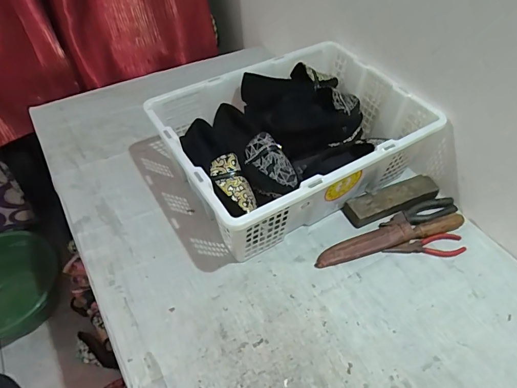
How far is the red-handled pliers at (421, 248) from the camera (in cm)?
72.2
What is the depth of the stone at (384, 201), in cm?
76.7
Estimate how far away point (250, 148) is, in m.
0.695
